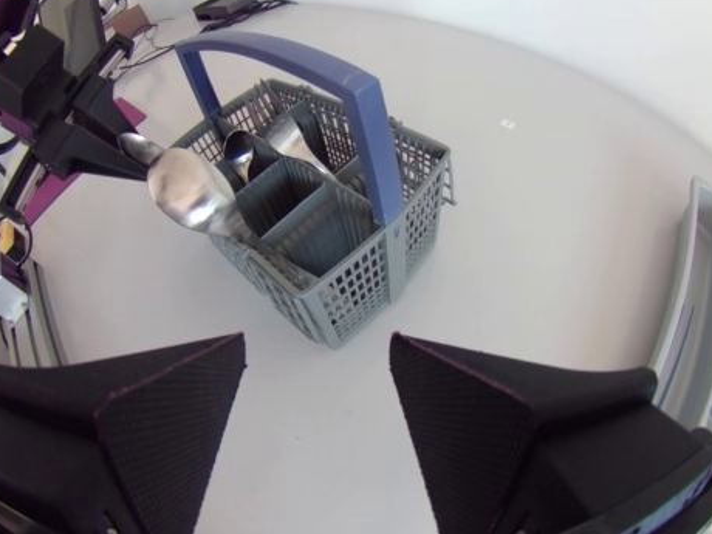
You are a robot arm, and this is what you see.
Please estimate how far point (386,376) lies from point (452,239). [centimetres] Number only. 14.8
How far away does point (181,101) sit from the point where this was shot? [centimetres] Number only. 57.4
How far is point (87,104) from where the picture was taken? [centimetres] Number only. 16.9
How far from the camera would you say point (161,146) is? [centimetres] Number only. 49.9
